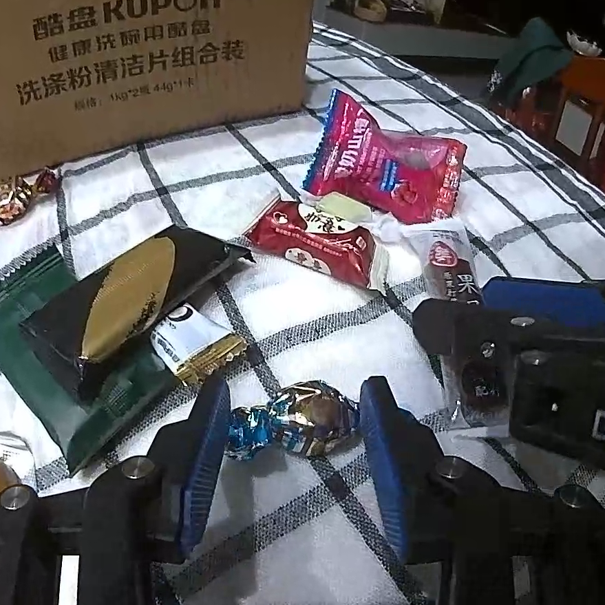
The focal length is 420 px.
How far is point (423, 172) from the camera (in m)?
0.198
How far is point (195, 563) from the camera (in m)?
0.098
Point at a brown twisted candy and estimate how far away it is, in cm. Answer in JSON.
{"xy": [12, 204], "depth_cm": 18.1}
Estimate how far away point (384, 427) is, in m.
0.091
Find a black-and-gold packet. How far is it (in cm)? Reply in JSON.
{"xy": [129, 308], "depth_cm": 13.0}
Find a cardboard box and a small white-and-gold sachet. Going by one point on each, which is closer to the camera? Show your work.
Cardboard box: at (122, 43), depth ≈ 18.7 cm
Small white-and-gold sachet: at (198, 342), depth ≈ 13.3 cm
Depths: 13.3 < 18.7
Answer: small white-and-gold sachet
